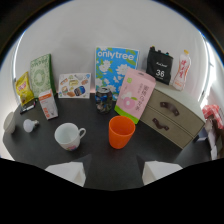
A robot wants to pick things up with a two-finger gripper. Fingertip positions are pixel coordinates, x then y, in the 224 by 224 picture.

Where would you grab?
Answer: [[93, 96], [114, 97]]

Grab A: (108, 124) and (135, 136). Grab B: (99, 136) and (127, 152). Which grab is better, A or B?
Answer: A

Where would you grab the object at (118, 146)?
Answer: [[106, 127], [135, 135]]

